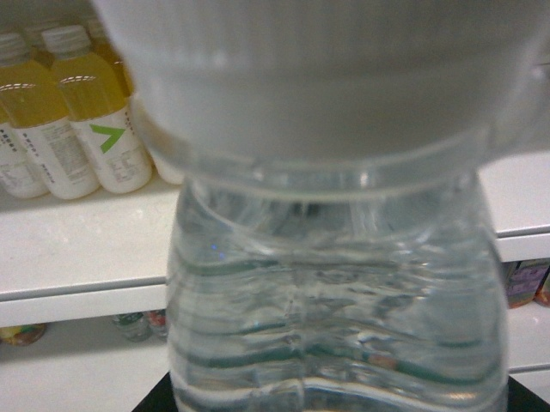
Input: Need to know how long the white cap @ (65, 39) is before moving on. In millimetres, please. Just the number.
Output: 40
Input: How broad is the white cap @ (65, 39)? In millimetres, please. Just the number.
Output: 24
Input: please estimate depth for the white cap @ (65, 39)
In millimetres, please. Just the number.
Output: 345
